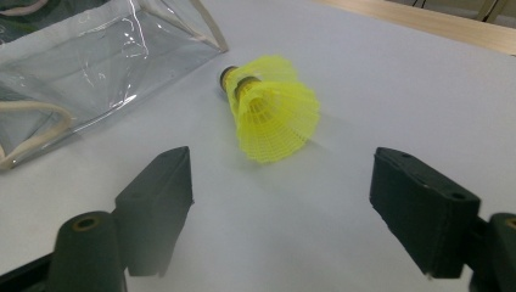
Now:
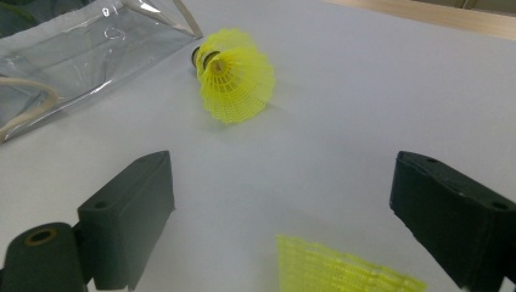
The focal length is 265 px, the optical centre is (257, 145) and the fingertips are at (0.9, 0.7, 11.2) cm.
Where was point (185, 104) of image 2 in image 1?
[212, 132]
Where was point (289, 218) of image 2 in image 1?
out of view
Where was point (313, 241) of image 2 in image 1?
out of view
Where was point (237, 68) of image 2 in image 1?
[274, 97]
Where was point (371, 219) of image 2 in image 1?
out of view
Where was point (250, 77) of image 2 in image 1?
[288, 108]
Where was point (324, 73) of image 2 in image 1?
[368, 105]
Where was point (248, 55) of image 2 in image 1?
[292, 87]
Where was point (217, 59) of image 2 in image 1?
[257, 89]
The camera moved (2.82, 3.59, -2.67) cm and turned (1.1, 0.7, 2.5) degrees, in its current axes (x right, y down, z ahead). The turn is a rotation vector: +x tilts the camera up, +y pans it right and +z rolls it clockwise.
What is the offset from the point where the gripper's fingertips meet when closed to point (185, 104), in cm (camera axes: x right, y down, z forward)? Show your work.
Match in image 1: (212, 132)
Lens distortion: small
Corrected for the turn = (212, 132) rotated by (-1.1, -0.7, -2.5) degrees = (208, 139)
Disparity in y = 139 − 104 = 35 px
Pixels from centre = 139 − 145 = -6 px
Depth = (focal length × move down − pixels from centre × move ahead) ÷ disparity = (265 × 3.59 − (-6) × (-2.67)) ÷ 35 = (951.35 − 16.02) ÷ 35 = 935.33 ÷ 35 = 26.7 cm
Right of the camera = (x − centre x) × depth ÷ focal length = (185 − 257) × 26.7 ÷ 265 = -7.3 cm
Down from the camera = (y − centre y) × depth ÷ focal length = (104 − 145) × 26.7 ÷ 265 = -4.1 cm
From the fingertips = (right, down, depth) − fingertips = (-7.3, -4.1, 26.7) − (0.9, 0.7, 11.2) = (-8.2, -4.8, 15.5) cm
Between the fingers? no
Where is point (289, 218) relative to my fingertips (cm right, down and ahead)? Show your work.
Match in image 1: out of view, so can't triangulate
Depth by eye ≈ 17.3 cm
Right of the camera = (x − centre x) × depth ÷ focal length = (289 − 257) × 17.3 ÷ 265 = 2.1 cm
Down from the camera = (y − centre y) × depth ÷ focal length = (218 − 145) × 17.3 ÷ 265 = 4.8 cm
From the fingertips = (right, down, depth) − fingertips = (2.1, 4.8, 17.3) − (0.9, 0.7, 11.2) = (1.2, 4.1, 6.1) cm
Between the fingers? no
